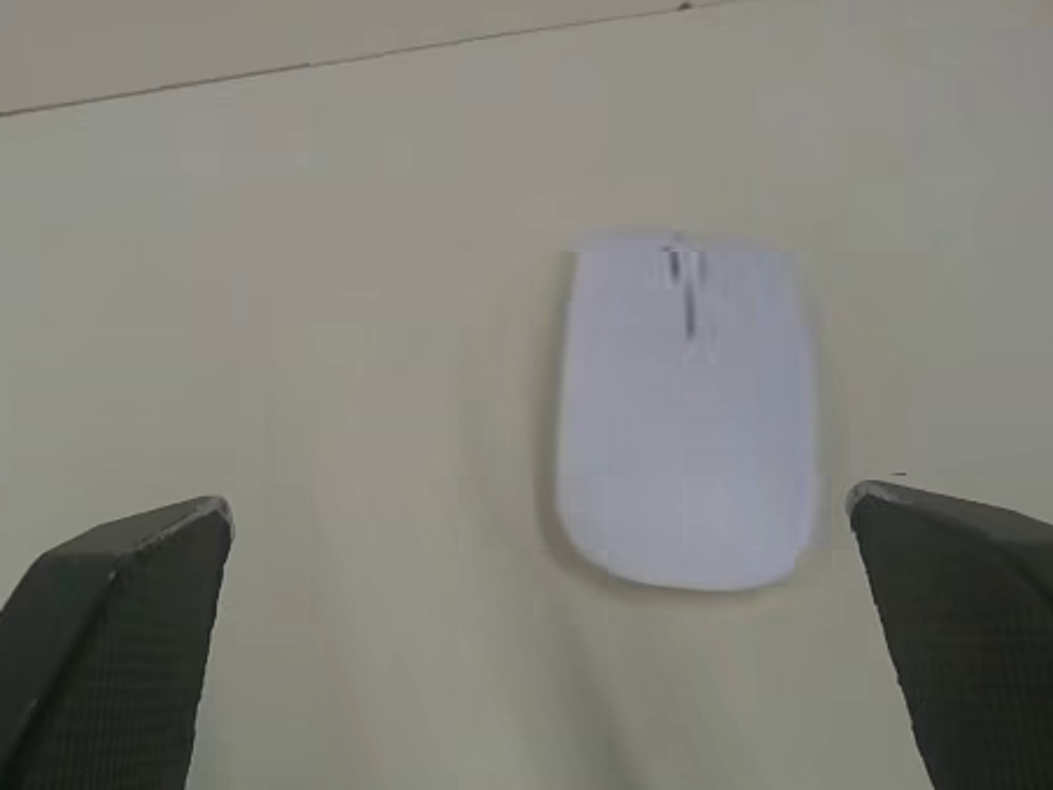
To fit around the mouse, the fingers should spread 5.6 cm.
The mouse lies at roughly 20.1 cm from the camera.
